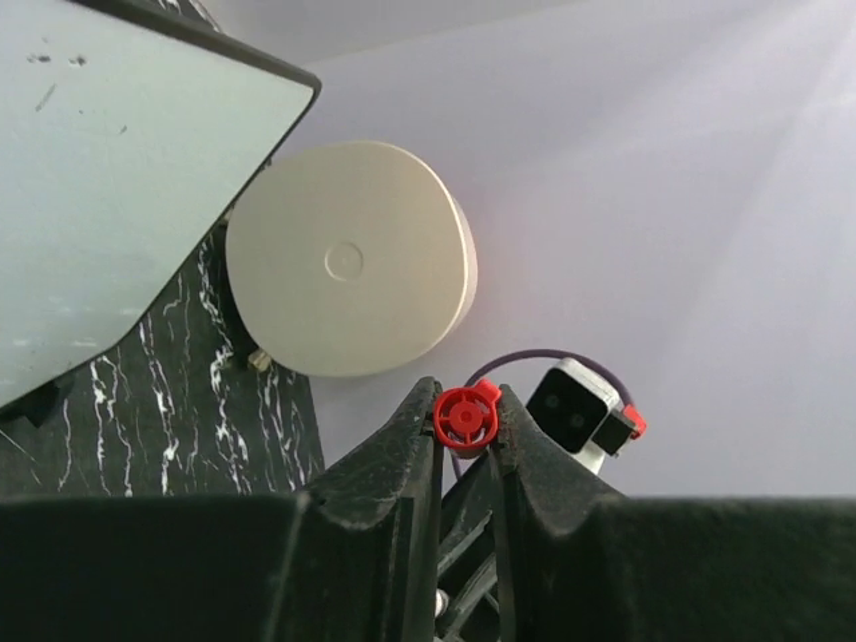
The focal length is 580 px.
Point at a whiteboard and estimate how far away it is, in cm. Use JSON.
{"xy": [100, 126], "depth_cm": 16.4}
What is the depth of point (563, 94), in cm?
81.4
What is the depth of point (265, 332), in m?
0.57
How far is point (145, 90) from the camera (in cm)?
17.0
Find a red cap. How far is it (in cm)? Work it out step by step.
Position in the image: (463, 404)
Edge pixels: (463, 453), (468, 386)
Apparent size = √((468 − 463)² + (453 − 386)²) = 67 px
True size ≈ 1.3 cm
Distance = focal length × true size ÷ apparent size = 580 × 1.3 ÷ 67 = 11.3 cm
